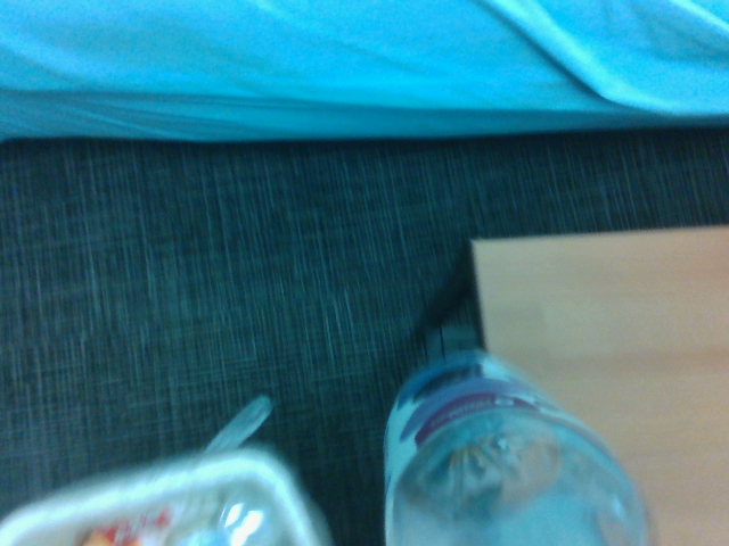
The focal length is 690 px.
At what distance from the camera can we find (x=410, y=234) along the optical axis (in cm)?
94.4

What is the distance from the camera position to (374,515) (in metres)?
0.899

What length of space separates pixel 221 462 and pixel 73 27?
0.391 m

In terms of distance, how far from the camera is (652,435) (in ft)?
1.315

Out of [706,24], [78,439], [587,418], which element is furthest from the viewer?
[78,439]

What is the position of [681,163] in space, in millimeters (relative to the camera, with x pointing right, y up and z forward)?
(439, 145, 967)

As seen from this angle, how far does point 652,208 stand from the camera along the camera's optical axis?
0.958 meters

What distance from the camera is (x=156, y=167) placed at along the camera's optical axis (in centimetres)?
95.1

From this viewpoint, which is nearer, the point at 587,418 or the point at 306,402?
the point at 587,418

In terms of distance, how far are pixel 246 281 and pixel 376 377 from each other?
0.217 meters

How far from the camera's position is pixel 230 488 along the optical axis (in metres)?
0.515

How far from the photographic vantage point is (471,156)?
96.1 centimetres

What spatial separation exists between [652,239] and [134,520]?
1.381 ft

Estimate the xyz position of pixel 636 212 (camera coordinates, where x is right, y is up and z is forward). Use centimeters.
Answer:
(37.3, 7.6, 95.8)

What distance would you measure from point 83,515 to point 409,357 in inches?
19.31

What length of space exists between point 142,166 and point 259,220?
0.577 feet

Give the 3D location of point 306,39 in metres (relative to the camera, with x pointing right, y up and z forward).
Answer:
(-0.050, 0.197, 0.598)

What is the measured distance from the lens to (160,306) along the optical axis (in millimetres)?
925

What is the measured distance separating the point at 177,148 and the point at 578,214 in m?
0.558

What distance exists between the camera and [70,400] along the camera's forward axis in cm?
90.4

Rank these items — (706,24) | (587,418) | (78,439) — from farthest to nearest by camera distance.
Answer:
(78,439), (706,24), (587,418)

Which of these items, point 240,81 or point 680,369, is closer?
point 680,369

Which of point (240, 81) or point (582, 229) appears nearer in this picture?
point (240, 81)
